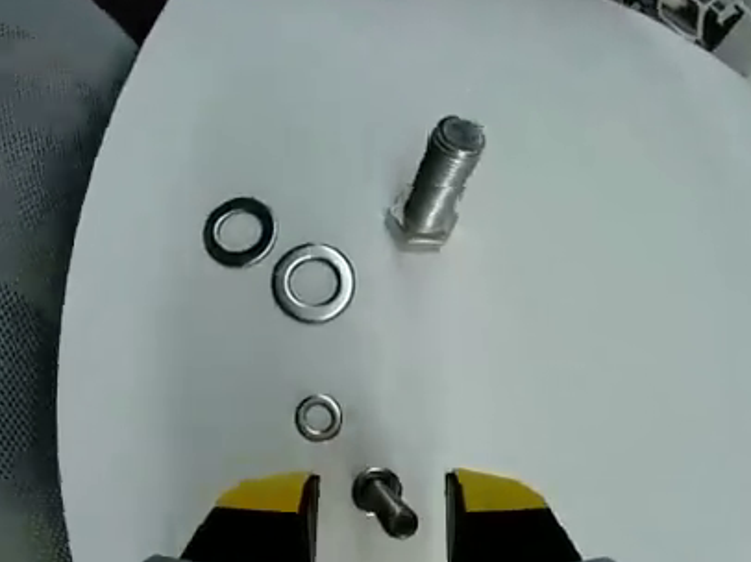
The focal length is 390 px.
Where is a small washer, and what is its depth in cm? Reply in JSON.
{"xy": [317, 418], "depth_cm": 15.9}
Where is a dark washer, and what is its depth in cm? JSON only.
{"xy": [239, 230], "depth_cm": 18.0}
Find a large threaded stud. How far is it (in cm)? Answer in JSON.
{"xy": [437, 180], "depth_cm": 14.3}
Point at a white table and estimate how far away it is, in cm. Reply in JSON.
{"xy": [635, 324], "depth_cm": 19.0}
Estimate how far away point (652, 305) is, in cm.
19.6
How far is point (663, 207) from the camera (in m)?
0.222
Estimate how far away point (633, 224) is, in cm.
21.2
